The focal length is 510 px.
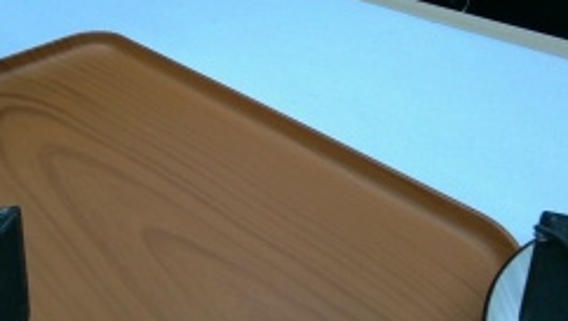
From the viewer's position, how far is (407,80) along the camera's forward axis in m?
0.40

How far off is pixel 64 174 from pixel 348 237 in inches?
6.56

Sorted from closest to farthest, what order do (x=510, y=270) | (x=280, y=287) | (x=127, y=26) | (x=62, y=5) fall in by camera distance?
(x=510, y=270) → (x=280, y=287) → (x=127, y=26) → (x=62, y=5)

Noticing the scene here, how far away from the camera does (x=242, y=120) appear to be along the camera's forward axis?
13.38 inches

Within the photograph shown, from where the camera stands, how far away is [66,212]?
0.26 meters

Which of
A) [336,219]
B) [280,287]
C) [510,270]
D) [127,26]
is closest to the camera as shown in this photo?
[510,270]

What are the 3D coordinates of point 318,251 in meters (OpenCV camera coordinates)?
(0.016, 0.044, 0.248)

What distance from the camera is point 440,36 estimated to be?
46.8 centimetres

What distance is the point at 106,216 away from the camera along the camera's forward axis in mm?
262

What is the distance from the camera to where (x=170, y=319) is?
0.21 m

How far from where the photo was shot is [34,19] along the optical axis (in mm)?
487

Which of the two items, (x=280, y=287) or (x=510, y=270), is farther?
(x=280, y=287)

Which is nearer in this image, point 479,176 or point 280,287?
point 280,287

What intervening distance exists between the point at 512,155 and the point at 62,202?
10.46 inches

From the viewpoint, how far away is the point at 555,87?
0.40 meters

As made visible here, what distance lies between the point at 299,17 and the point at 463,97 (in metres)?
0.19

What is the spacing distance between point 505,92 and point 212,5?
28.9cm

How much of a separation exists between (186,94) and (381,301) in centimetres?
21.2

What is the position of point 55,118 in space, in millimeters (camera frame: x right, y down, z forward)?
(-158, -30, 338)

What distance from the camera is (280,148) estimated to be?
317 millimetres

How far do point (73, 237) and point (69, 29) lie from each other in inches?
11.56

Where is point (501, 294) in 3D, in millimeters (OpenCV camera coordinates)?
(80, 50, 197)

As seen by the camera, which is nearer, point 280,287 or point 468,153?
point 280,287
